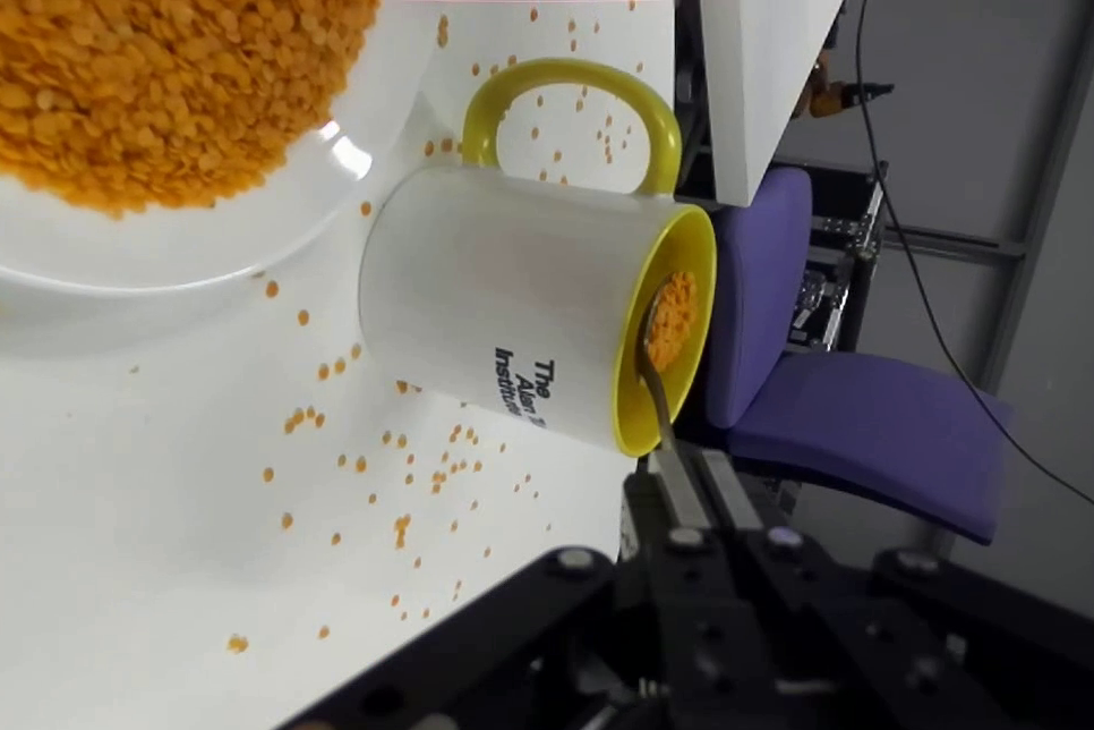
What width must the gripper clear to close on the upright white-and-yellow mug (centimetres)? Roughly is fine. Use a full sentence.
The width of the upright white-and-yellow mug is 11 centimeters.
